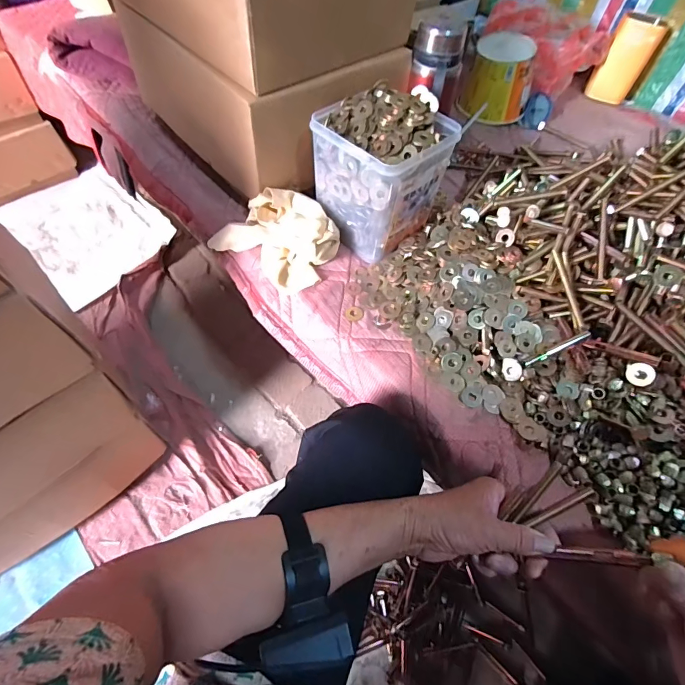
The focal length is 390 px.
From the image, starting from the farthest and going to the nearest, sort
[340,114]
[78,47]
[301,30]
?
[78,47], [340,114], [301,30]

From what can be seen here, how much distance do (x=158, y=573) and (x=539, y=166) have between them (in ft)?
2.543

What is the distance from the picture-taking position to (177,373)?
971mm

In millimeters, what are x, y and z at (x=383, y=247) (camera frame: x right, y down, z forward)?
(58, -137, 568)

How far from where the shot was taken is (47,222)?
1146mm

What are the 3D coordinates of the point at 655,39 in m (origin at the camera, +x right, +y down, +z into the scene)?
(0.590, -0.570, 0.741)

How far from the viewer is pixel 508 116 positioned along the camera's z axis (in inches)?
29.90

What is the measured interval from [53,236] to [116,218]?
0.571 feet

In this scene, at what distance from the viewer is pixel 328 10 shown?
44.8 centimetres

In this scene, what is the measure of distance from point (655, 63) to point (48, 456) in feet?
4.361

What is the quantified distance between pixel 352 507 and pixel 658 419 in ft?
1.107

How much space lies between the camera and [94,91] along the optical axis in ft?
2.490

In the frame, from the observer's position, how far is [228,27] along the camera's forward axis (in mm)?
431

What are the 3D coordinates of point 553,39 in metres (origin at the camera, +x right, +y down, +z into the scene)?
(0.409, -0.587, 0.764)

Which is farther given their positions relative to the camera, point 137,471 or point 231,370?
point 231,370

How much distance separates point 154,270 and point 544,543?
1.076 m

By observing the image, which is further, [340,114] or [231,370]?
[231,370]

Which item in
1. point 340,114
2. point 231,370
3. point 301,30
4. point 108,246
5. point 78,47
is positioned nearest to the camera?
point 301,30

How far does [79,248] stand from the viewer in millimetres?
1114

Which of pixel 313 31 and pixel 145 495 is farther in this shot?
pixel 145 495

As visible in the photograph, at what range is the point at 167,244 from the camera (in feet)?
3.558

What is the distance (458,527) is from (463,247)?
35.4 centimetres

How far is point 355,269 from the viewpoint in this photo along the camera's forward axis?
1.870 ft
